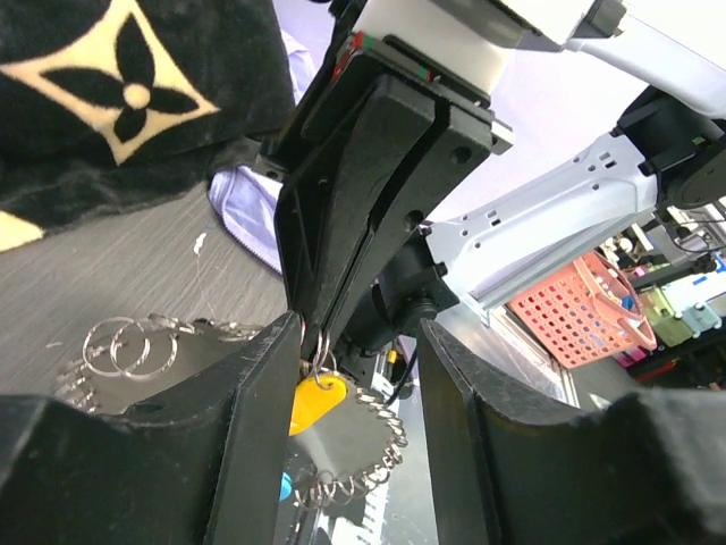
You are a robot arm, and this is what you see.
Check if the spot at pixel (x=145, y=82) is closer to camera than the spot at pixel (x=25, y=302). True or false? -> False.
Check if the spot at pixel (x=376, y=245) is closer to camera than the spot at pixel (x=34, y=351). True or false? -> True.
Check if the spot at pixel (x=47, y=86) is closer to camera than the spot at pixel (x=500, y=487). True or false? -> False.
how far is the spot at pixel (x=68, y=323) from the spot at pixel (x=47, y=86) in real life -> ~167 millimetres.
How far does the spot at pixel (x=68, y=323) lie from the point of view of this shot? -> ~316 millimetres.
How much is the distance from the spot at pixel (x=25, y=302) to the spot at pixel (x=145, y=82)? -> ~189 millimetres.
